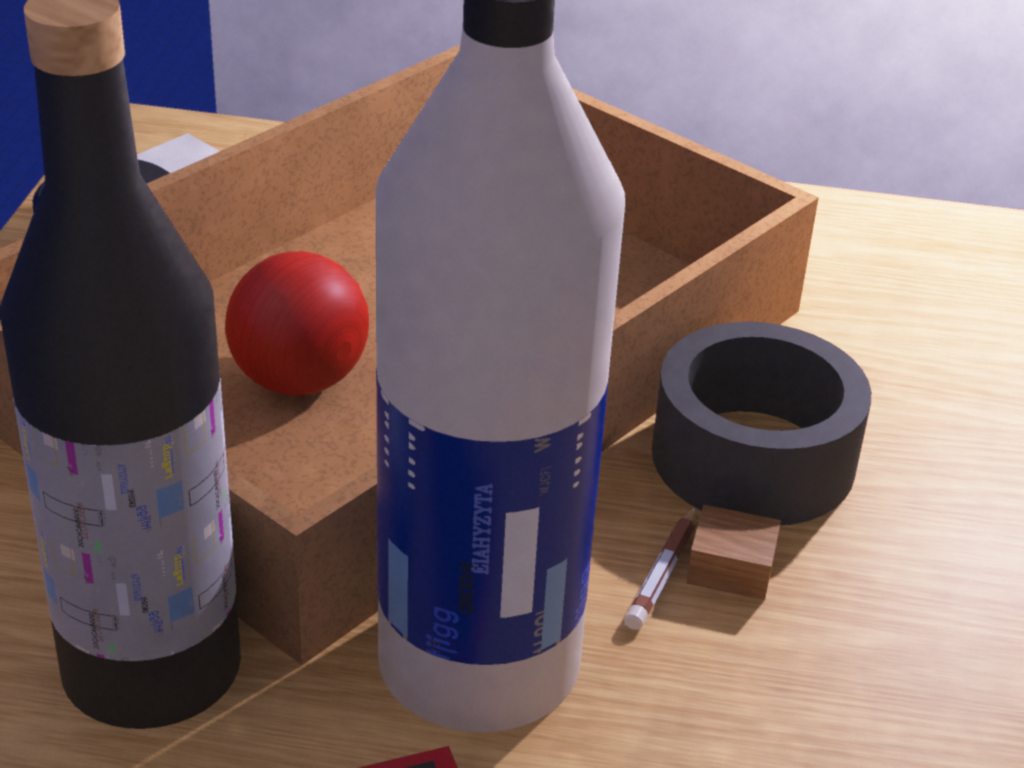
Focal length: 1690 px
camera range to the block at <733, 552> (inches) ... 30.1
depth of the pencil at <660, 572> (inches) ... 30.4
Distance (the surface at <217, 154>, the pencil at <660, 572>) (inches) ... 13.6
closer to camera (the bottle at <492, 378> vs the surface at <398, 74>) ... bottle at <492, 378>
